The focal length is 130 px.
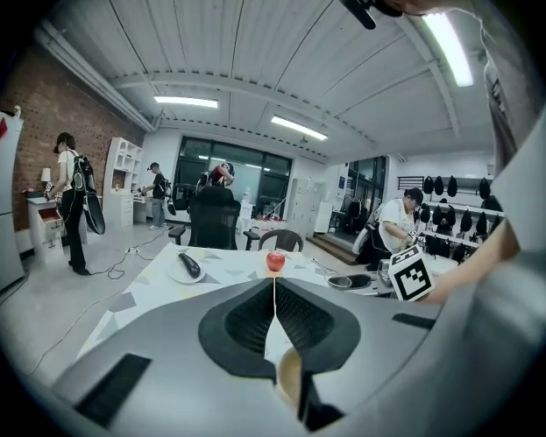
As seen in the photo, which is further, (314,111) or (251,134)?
(251,134)

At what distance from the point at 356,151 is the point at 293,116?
85.37 inches

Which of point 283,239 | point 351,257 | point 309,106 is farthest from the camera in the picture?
point 351,257

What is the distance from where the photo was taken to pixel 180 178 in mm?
3333

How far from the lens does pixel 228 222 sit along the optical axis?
127.9 centimetres

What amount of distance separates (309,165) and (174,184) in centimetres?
425.6

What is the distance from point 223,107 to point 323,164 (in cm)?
359.3

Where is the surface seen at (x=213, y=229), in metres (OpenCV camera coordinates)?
(-0.572, 0.103, 1.209)

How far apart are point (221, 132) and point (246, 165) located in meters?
1.219

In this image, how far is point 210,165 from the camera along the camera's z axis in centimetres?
357.3

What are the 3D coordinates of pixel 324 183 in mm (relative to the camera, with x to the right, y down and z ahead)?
(1666, -1125, 4021)

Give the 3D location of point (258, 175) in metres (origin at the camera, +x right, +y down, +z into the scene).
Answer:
(-0.474, -1.368, 4.068)

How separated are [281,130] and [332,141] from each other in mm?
1399

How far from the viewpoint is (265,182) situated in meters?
4.149

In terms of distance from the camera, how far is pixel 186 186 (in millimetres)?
3315

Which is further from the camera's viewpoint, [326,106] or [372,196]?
[372,196]

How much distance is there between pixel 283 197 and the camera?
4.396 meters

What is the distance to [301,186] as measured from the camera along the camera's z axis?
3769 mm

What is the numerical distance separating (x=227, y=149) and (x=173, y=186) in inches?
77.15

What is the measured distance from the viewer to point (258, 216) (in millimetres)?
4100

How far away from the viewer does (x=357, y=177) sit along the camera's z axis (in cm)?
479.9

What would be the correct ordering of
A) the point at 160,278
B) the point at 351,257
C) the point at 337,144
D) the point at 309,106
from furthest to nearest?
the point at 337,144, the point at 351,257, the point at 309,106, the point at 160,278
